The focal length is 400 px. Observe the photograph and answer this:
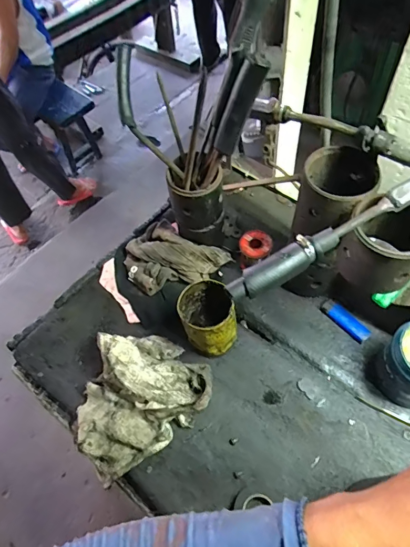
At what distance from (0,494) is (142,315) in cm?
107.5

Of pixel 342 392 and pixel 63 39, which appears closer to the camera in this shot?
pixel 342 392

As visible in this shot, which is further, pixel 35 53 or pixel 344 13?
pixel 35 53

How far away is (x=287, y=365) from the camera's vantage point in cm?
58.9

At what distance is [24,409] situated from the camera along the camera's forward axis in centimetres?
136.3

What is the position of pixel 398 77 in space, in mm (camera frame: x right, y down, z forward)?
(309, -314, 632)

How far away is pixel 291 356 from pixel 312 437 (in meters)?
0.115

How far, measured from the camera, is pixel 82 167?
2.510 metres

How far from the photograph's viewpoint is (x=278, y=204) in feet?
2.478

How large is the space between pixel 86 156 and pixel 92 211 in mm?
670

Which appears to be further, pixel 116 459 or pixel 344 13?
pixel 344 13

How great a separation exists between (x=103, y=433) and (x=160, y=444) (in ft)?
0.259

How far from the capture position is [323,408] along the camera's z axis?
54.9cm

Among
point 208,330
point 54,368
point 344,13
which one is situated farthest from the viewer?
point 344,13

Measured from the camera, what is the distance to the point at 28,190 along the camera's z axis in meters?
2.390

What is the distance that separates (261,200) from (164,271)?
0.244 m

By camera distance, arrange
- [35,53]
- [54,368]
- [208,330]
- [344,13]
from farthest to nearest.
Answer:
[35,53]
[344,13]
[54,368]
[208,330]

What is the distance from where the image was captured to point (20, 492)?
129.5 cm

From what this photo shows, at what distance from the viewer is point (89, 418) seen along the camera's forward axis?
0.550 m

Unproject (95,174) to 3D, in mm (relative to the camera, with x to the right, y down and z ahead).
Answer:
(-694, -631, 2517)

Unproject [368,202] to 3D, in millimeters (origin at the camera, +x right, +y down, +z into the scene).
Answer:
(179, -78, 434)

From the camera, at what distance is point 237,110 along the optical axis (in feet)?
1.484
